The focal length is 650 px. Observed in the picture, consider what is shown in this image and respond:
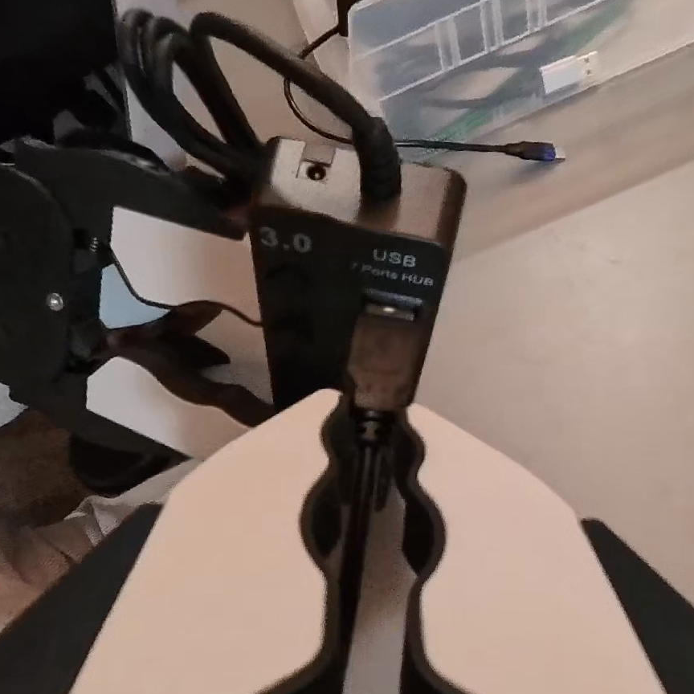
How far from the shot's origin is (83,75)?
1.158 metres

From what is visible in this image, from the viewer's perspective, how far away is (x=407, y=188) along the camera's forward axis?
0.473 feet

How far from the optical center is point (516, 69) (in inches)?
14.48

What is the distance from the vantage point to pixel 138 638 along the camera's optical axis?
72 millimetres

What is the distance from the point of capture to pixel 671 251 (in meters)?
0.311

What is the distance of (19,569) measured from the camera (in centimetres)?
40.6

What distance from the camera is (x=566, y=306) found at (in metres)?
0.311

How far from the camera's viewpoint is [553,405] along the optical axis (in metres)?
0.283

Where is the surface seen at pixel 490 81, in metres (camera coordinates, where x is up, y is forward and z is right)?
(0.137, 0.368, 0.079)

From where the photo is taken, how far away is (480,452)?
0.108 metres
